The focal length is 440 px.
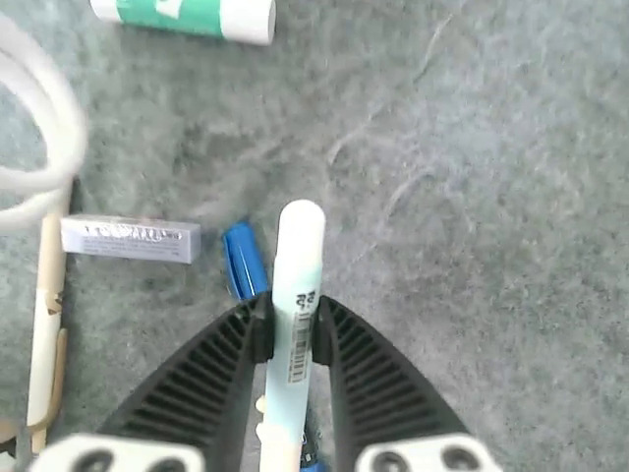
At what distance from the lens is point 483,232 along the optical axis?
0.223m

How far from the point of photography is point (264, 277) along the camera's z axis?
21.8 centimetres

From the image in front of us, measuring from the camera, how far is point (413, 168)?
0.225m

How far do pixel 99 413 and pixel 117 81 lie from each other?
0.170m

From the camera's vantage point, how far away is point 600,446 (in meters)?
0.211

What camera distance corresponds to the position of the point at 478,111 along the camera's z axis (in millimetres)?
223

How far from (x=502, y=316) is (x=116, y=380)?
0.631ft

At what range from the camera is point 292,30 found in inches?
9.14

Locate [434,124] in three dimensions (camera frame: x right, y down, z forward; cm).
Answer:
(5.7, -5.7, 22.6)

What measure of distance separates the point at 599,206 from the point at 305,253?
0.574 feet

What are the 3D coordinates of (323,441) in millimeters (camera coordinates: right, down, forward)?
(0, 100, 217)

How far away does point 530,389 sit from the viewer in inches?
8.42

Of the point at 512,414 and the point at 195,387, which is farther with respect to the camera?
the point at 512,414

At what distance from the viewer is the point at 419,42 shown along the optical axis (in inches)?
8.89

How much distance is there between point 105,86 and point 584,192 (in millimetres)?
251

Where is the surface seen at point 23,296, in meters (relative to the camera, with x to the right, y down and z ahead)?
(-0.149, 0.030, 0.220)

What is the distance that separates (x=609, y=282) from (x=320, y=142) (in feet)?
0.525

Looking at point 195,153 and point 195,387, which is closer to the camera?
point 195,387

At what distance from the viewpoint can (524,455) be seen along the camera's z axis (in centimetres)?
21.2

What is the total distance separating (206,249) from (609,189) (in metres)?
0.203

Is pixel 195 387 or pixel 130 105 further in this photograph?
pixel 130 105
